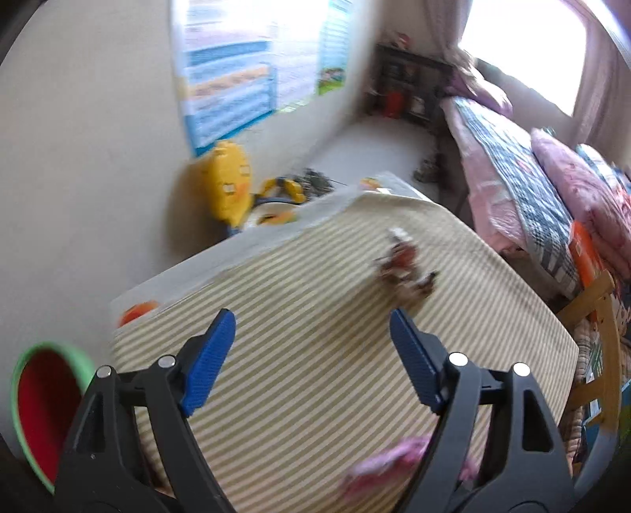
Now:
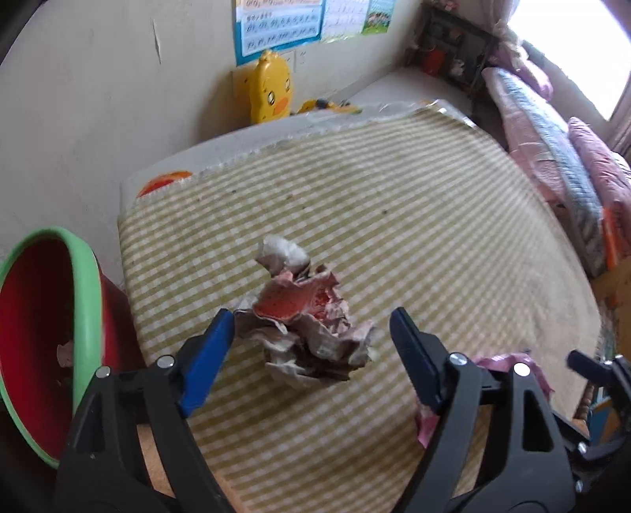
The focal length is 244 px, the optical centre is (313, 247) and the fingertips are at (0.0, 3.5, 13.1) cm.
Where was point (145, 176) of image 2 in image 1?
[124, 304]
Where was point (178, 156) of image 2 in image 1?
[146, 285]
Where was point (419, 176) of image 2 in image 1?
[351, 280]
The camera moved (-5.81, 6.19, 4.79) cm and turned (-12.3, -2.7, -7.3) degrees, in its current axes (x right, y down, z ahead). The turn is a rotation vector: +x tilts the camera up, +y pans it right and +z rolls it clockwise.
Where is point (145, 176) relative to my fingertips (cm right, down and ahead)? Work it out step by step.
Same point in image 1: (124, 304)
Lens distortion: too large to triangulate
Depth ~ 20.0 cm
Right of the camera ~ -17.5 cm
Down from the camera ~ -7.3 cm
From the fingertips = (right, down, depth) - fingertips = (-17.5, -7.3, 20.0) - (0.0, 3.5, 13.1) = (-17.5, -10.8, 6.9) cm
If I closed now, would that point be between the fingertips? no
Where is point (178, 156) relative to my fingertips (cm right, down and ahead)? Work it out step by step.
Same point in image 1: (146, 285)
Lens distortion: too large to triangulate
Depth ~ 21.5 cm
Right of the camera ~ -14.3 cm
Down from the camera ~ -9.6 cm
From the fingertips = (right, down, depth) - fingertips = (-14.3, -9.6, 21.5) - (0.0, 3.5, 13.1) = (-14.3, -13.1, 8.4) cm
If I closed now, would that point be between the fingertips? no
